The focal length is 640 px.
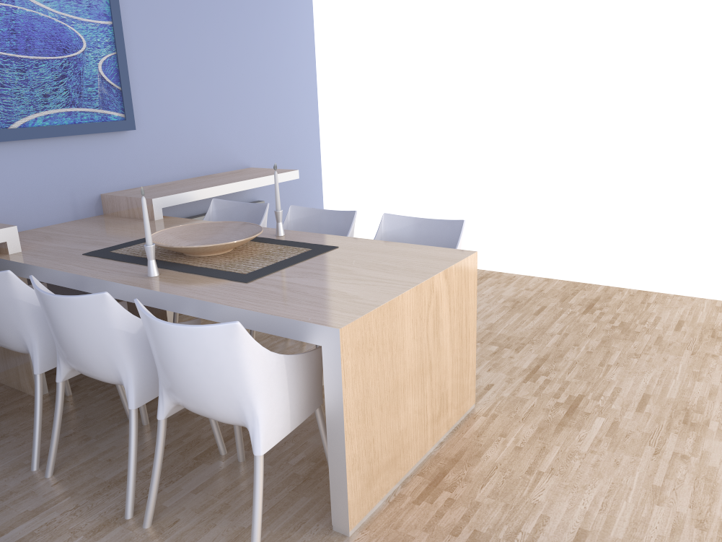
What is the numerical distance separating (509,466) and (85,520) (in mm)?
1524

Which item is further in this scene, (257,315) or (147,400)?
(147,400)

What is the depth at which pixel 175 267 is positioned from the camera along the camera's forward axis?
2.58 metres

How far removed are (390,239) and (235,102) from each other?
208 centimetres

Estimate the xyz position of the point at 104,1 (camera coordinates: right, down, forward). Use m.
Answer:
(-1.43, -1.51, 3.58)

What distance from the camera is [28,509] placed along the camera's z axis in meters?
2.27

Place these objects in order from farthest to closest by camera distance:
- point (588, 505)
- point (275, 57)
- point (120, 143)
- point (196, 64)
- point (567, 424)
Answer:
point (275, 57) → point (196, 64) → point (120, 143) → point (567, 424) → point (588, 505)

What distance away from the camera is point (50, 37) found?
3.35 m

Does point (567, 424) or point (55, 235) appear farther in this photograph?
point (55, 235)

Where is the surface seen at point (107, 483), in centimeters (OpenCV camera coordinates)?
(-95, 80, 240)

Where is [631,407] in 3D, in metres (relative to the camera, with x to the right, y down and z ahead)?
(1.19, 0.60, 2.80)

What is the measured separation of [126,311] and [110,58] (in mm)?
2147

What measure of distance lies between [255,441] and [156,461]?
0.47m

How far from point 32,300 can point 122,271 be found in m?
0.34

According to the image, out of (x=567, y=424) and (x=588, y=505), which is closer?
(x=588, y=505)

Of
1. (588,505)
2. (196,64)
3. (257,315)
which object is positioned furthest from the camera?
(196,64)

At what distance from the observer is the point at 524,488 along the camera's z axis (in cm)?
228

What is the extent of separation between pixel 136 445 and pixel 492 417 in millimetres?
1457

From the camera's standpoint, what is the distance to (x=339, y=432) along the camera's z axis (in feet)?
6.46

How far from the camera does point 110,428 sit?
2798mm

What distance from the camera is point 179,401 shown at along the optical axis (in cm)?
202

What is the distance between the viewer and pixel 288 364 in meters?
1.94

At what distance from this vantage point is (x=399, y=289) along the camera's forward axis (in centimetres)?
220
